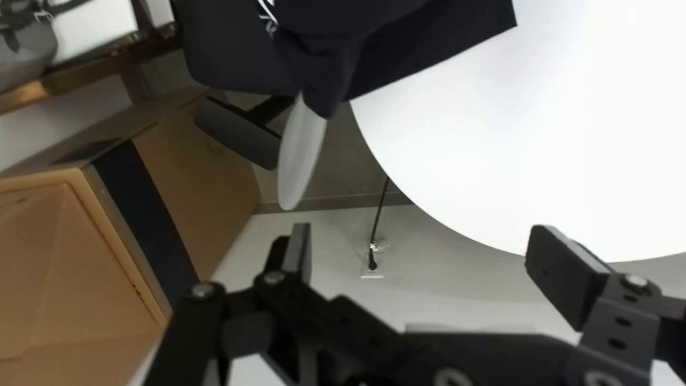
Let me know the depth of the shirt at [343, 53].
Answer:
Somewhere near 36.0 centimeters.
distance camera pixel [498, 289]
Answer:
The depth is 107.8 centimeters.
Tell me if pixel [79, 126] is farther away than pixel [651, 95]. Reply YES or NO.
Answer:
YES
Is pixel [623, 17] less than 33 centimeters out from the lens? Reply YES or NO.
Answer:
NO
i need the depth for pixel [66, 170]
Answer:
Somewhere near 97.6 centimeters.
depth of pixel [216, 220]
Answer:
It's 146.8 centimeters away.
How far away does pixel [142, 125] sit from the point where this was shot?
Answer:
123.1 centimeters.
